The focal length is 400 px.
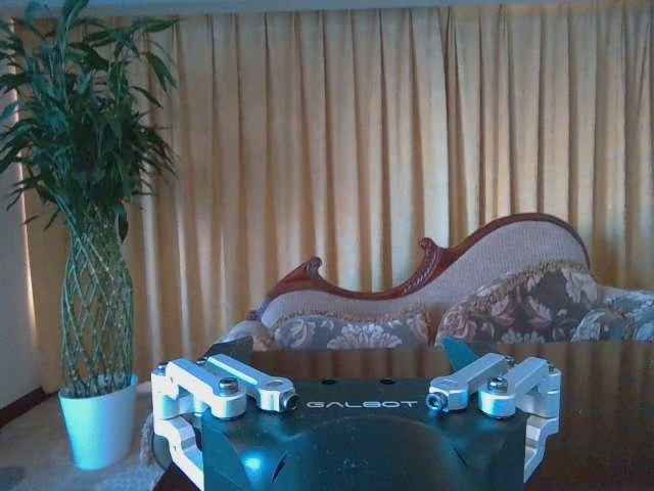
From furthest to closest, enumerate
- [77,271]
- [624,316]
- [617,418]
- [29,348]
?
[29,348] > [77,271] > [624,316] > [617,418]

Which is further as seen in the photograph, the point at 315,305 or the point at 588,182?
the point at 588,182

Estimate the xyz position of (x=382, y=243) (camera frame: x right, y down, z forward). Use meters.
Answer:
(0.338, -0.039, 2.524)

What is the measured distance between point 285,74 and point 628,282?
8.263 feet

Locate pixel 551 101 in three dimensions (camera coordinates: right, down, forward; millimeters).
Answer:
(1393, -928, 2503)

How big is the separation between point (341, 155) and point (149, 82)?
4.115 ft

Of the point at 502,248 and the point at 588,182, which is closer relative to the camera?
the point at 502,248

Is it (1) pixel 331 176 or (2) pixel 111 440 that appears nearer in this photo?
(2) pixel 111 440

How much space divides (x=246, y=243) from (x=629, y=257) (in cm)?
243.5

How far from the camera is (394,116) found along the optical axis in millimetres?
2475

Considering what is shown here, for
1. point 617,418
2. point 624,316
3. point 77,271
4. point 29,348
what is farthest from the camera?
point 29,348

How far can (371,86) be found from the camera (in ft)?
8.092

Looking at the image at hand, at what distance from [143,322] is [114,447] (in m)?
0.845

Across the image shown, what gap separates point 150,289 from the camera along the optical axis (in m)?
2.517

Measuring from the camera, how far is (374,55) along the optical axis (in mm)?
2455

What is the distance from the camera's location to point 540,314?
5.587 ft

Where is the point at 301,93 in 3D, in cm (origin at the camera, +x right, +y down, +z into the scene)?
(-16.4, -96.0, 246.9)

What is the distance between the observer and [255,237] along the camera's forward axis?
99.54 inches

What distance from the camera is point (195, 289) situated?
2.536 m

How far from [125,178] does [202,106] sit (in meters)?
0.934

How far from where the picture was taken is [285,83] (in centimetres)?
246.5

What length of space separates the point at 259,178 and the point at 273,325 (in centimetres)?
106.9

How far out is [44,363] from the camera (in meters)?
2.521
